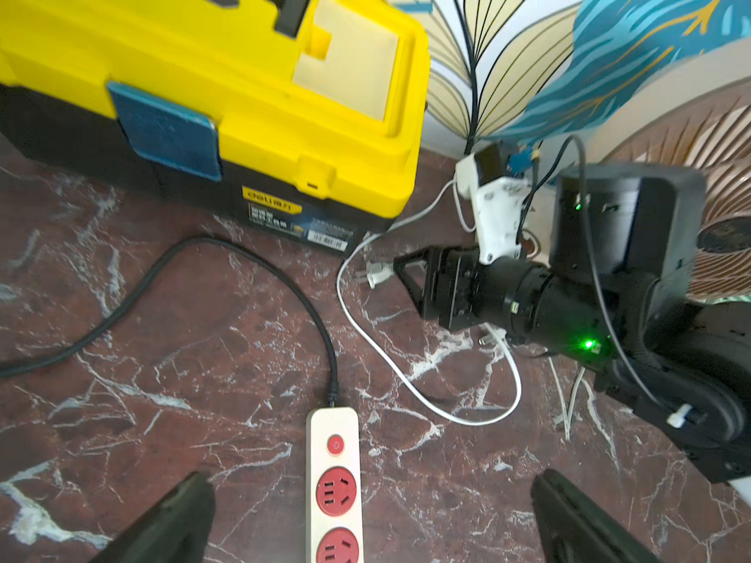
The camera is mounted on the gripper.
### lateral/vertical alignment correction for the yellow toolbox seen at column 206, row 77
In m, please.
left 0.103 meters; up 0.107 meters

### sideways and vertical correction to aim the gripper at the toolbox label? In m, please.
left 0.092 meters; up 0.019 meters

### Robot, how far forward along the approach axis is the toolbox label from your fingertips? In m, please.
about 0.252 meters

